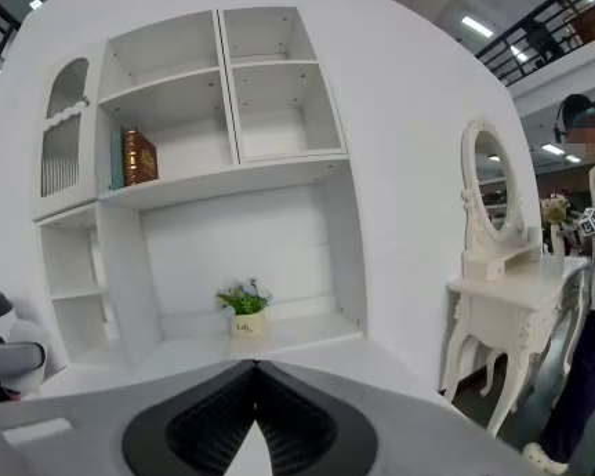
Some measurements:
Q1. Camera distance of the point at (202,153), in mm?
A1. 698 mm

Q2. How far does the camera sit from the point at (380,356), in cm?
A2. 46.1 cm

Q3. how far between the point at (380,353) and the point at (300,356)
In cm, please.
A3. 20.6 cm

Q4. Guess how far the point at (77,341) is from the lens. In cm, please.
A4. 42.0 cm

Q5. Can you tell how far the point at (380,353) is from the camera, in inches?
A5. 18.6 in

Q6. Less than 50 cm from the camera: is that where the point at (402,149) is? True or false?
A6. false

